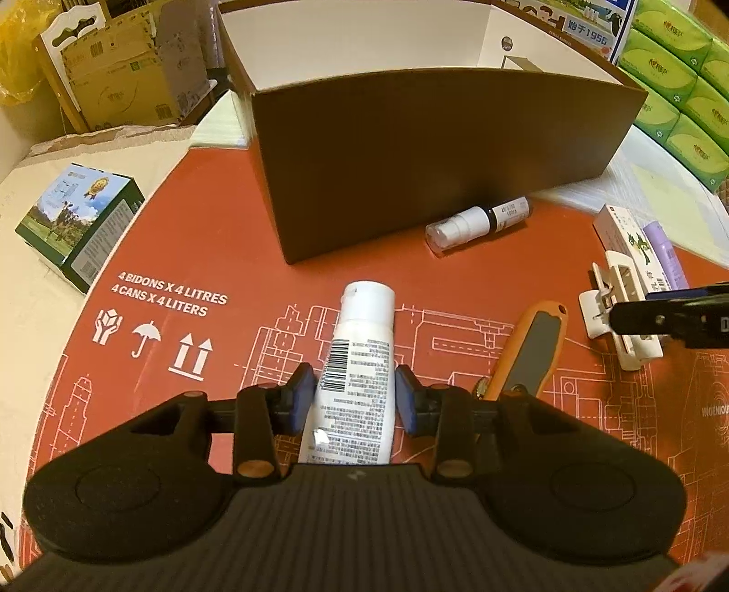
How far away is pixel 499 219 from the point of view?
8.48 inches

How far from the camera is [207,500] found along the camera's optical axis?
0.158ft

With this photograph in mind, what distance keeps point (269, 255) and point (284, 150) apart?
3.55 inches

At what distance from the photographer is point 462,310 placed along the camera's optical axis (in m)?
0.199

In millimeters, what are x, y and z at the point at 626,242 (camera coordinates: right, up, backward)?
(215, 37, -206)

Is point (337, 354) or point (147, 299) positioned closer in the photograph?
point (337, 354)

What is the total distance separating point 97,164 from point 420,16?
899mm

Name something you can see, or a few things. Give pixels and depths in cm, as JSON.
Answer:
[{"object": "brown box", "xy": [436, 151], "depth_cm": 17.2}, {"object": "clip", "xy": [594, 312], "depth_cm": 19.2}, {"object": "white tube", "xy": [359, 365], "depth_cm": 14.1}, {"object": "green box", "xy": [82, 223], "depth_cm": 42.2}, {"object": "small spray bottle", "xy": [478, 221], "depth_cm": 21.3}]

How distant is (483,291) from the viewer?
8.13 inches

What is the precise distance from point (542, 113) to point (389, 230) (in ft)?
0.429

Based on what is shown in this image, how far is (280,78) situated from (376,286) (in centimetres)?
29.4

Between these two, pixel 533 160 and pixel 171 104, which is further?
pixel 171 104

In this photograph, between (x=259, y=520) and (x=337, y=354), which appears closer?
(x=259, y=520)

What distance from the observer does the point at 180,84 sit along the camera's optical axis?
2.644ft

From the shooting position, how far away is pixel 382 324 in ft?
0.502

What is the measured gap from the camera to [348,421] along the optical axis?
0.129m

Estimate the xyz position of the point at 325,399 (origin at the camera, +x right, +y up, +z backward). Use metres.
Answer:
(-0.013, -0.045, -0.134)

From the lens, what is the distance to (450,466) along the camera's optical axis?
6.2 centimetres
